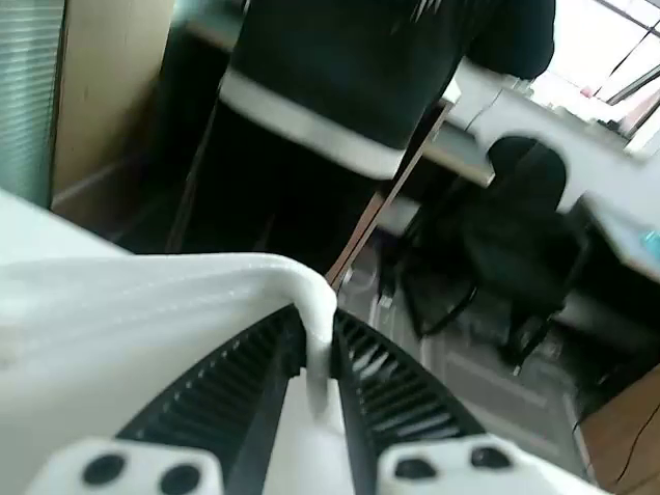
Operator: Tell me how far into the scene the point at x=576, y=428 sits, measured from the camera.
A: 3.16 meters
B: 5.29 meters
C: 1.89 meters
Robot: C: 1.89 meters
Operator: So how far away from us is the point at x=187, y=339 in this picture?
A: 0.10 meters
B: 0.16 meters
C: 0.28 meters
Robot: B: 0.16 meters
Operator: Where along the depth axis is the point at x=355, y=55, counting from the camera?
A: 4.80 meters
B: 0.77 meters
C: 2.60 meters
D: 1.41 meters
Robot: B: 0.77 meters
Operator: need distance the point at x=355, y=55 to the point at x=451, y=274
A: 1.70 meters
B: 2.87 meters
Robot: A: 1.70 meters
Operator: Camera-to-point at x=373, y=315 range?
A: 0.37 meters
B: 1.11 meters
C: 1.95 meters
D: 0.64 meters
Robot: C: 1.95 meters
